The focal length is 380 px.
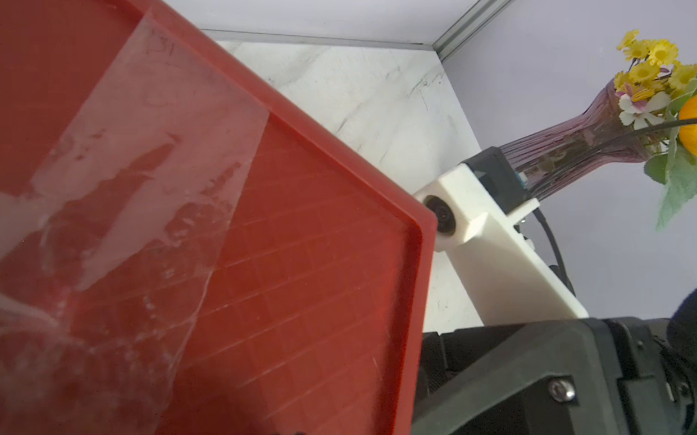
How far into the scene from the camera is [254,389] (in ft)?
0.302

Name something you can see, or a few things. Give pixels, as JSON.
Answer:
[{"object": "clear tape", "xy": [140, 173]}]

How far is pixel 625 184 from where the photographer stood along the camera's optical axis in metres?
0.642

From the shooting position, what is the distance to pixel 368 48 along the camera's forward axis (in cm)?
59.5

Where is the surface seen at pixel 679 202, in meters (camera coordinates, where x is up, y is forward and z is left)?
(0.010, 0.388, -0.290)

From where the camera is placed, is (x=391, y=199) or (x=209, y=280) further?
(x=391, y=199)

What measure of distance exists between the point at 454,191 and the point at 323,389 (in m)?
0.119

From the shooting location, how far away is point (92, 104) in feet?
0.295

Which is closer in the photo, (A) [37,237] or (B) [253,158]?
(A) [37,237]

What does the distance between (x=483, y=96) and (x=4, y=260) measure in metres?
0.770

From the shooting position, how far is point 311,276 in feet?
0.377

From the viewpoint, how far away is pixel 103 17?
0.328 ft

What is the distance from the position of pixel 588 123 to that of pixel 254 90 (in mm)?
462

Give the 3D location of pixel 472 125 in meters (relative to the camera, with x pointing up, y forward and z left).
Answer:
(0.159, 0.768, -0.224)

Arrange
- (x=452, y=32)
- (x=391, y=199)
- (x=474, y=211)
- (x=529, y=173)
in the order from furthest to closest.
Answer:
1. (x=452, y=32)
2. (x=529, y=173)
3. (x=474, y=211)
4. (x=391, y=199)

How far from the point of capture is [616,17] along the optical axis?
0.615 meters

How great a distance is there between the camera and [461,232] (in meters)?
0.193

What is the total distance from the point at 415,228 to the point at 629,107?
1.274ft
